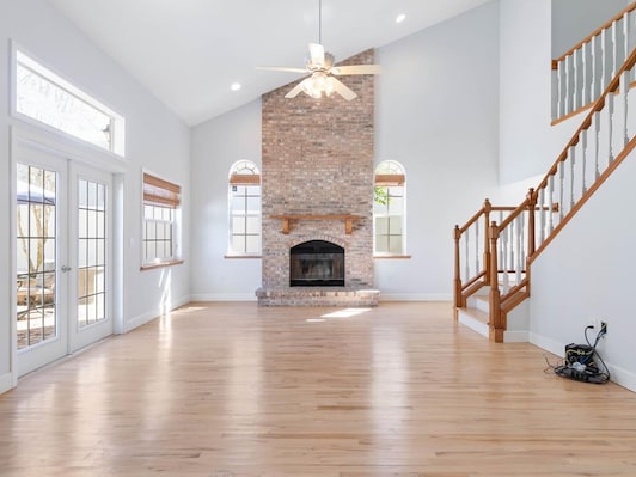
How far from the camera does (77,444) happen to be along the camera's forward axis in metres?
2.25

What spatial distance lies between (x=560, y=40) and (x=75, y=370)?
24.9 feet

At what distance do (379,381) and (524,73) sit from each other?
602cm

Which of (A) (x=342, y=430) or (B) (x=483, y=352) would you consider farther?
(B) (x=483, y=352)

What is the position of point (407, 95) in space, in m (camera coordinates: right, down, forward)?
(1.72, -2.78, 7.57)

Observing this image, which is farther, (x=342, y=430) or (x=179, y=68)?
(x=179, y=68)

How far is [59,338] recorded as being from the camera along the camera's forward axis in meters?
3.88

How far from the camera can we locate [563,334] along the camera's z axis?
3.84 metres

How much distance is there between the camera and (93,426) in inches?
96.8

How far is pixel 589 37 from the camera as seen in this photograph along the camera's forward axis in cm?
497

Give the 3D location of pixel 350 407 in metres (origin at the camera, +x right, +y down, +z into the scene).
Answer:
(0.23, 1.17, 2.73)

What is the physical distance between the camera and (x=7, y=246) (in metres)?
3.03

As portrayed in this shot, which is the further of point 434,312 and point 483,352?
point 434,312

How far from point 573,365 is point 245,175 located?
6.05m

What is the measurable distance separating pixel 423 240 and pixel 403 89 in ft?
9.73

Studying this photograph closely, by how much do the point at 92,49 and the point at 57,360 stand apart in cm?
324

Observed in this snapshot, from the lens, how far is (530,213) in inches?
175

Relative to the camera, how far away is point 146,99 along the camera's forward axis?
548 cm

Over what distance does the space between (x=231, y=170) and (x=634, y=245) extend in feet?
20.7

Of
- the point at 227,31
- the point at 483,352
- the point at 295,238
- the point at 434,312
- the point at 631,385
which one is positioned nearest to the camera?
the point at 631,385

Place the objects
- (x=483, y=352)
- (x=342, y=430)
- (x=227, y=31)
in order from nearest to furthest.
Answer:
(x=342, y=430), (x=483, y=352), (x=227, y=31)

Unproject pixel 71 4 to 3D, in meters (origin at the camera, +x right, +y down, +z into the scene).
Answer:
(-2.28, -2.16, 3.56)

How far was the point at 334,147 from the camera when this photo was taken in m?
7.51
